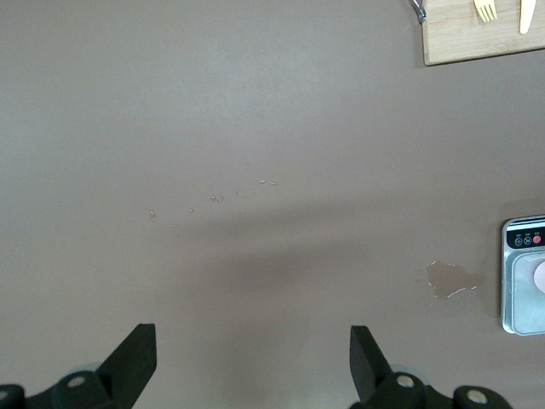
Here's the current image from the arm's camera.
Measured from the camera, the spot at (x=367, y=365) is 12cm away.
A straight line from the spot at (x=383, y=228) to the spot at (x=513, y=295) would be 23cm long.
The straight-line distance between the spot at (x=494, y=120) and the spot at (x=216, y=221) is 46cm.
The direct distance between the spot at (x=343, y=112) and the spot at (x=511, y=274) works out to 38cm.
